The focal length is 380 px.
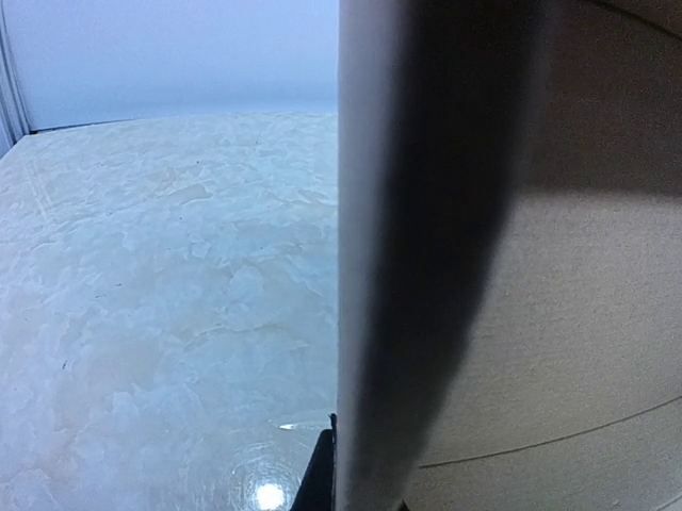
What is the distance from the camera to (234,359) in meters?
0.211

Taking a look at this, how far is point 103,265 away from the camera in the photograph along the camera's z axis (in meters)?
0.251

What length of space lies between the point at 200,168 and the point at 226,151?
42mm

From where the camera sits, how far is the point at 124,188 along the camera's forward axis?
0.322 m

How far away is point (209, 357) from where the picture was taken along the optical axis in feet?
0.686

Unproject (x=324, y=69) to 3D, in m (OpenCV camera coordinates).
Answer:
(-0.024, -0.257, 0.476)

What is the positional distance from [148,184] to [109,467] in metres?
0.264

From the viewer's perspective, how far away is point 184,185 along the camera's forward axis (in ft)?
1.091

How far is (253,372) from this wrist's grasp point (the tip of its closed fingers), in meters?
0.124

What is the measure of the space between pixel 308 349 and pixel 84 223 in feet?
0.773

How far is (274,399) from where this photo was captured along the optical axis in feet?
0.639

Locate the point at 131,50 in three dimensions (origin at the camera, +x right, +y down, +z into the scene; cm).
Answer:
(-29.0, -28.4, 40.9)

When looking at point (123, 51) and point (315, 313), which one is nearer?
point (315, 313)

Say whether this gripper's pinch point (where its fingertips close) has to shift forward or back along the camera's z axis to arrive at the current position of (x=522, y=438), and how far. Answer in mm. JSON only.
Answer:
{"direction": "forward", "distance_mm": 36}

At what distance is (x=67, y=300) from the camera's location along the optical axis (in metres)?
0.222

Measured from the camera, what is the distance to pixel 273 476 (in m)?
0.163

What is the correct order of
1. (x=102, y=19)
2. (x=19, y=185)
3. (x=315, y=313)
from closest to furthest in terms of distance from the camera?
(x=315, y=313) < (x=19, y=185) < (x=102, y=19)

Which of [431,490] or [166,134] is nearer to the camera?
[431,490]

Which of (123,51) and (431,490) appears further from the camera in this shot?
(123,51)

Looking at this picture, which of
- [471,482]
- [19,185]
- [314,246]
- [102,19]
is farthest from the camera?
[102,19]

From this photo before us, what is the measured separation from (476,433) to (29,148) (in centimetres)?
59.1

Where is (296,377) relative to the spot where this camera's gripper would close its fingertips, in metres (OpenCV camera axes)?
(-0.027, 0.018, 0.112)

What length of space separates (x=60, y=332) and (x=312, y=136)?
33.1 centimetres

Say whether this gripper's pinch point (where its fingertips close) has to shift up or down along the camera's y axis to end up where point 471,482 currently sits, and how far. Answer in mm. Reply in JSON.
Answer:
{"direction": "down", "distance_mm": 55}

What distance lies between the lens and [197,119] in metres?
0.440

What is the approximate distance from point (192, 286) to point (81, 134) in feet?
1.153

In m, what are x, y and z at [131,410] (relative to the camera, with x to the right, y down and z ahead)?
(-0.118, 0.086, 0.176)
